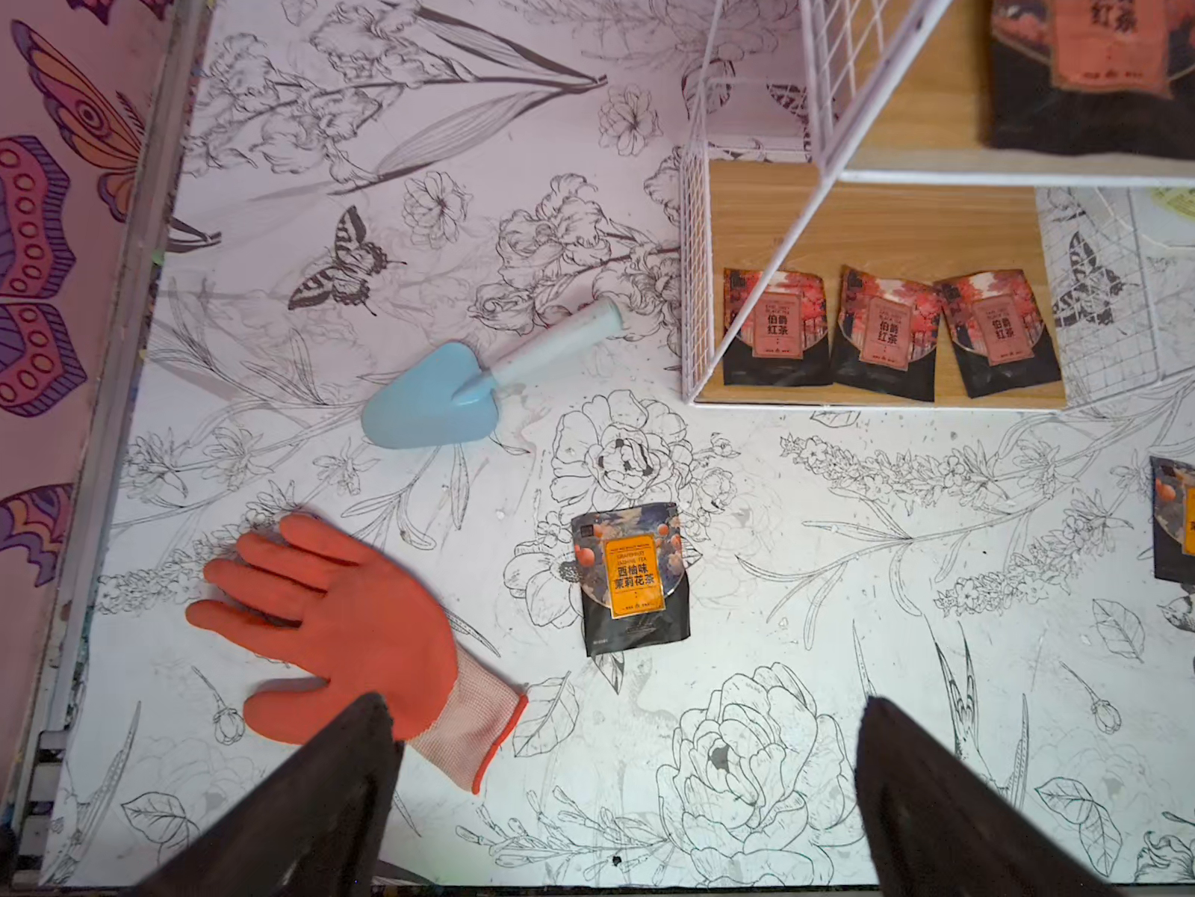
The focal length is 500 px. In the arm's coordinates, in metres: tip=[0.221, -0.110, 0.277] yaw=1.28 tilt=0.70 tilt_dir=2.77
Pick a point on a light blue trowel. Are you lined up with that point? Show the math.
Light blue trowel: pixel (461, 389)
Where the gripper would land if lowered vertically: (601, 607)
Offset right in the image ≈ -0.105 m
Offset up in the image ≈ 0.144 m
Image right, in the arm's axes = (cos(yaw), sin(yaw)) = (cos(1.28), sin(1.28)) = (0.287, 0.958)
Image up, in the arm's axes = (-sin(yaw), cos(yaw)) = (-0.958, 0.287)
Move = offset right × image right + offset up × image up = -0.105 × (0.287, 0.958) + 0.144 × (-0.958, 0.287) = (-0.168, -0.059) m
Target = tip + move = (0.221, -0.110) + (-0.168, -0.059) = (0.053, -0.169) m
Length of the move = √((-0.168)² + (-0.059)²) = 0.178 m
Lined up (within 0.02 m)? 0.178 ≥ 0.02, so no
